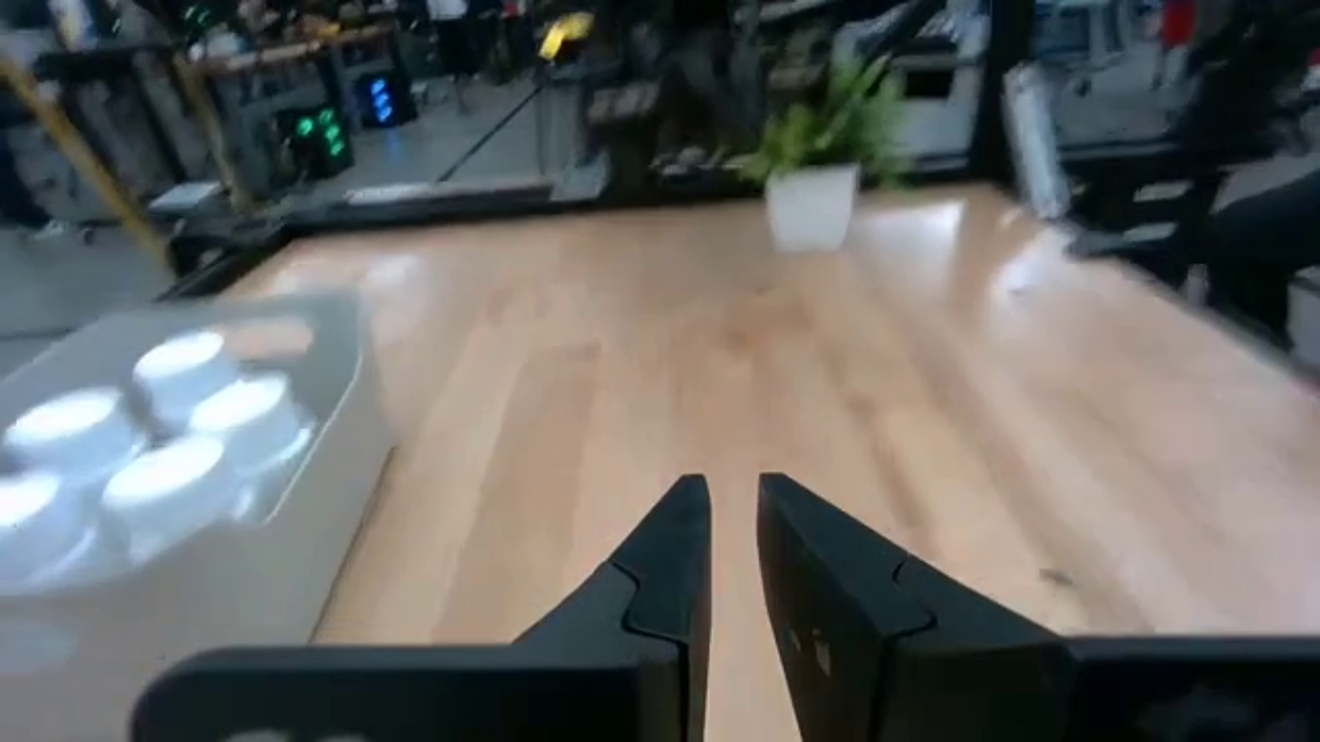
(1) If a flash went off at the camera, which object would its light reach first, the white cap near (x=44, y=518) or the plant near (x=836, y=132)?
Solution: The white cap.
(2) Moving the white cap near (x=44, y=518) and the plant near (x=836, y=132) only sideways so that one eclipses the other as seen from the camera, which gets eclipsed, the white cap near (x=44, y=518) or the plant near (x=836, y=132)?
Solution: The plant.
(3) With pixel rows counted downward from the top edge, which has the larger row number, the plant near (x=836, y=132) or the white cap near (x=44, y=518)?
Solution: The white cap.
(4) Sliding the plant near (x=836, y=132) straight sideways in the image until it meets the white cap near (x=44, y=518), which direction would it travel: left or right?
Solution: Left.
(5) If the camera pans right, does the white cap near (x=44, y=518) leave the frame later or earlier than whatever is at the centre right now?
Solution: Earlier.
